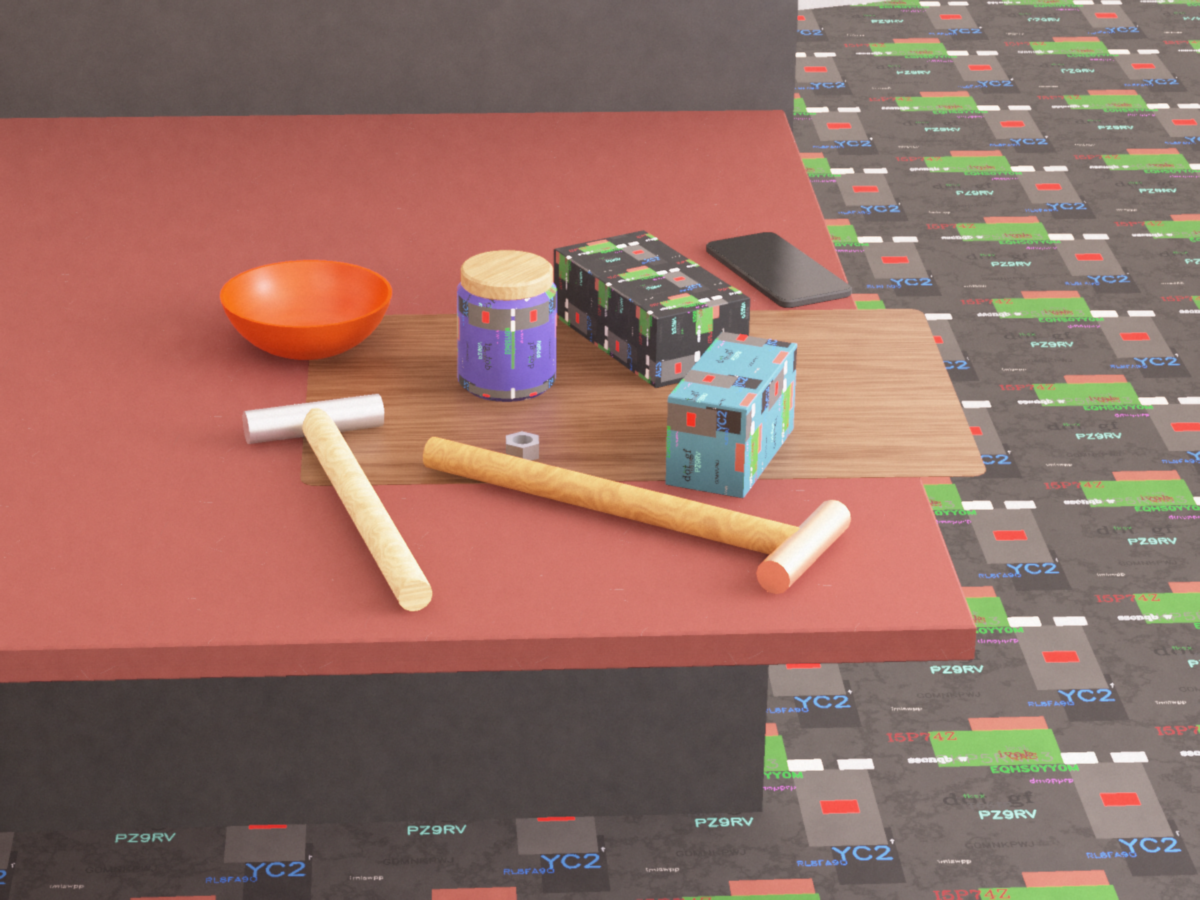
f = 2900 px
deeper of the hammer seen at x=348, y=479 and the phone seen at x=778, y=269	the phone
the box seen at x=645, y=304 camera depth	2.4 metres
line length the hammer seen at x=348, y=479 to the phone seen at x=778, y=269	0.6 metres
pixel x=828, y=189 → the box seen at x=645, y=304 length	2.9 metres
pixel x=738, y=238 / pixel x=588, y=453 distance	0.5 metres
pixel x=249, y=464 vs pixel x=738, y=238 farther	pixel x=738, y=238
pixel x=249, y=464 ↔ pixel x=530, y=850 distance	1.2 metres
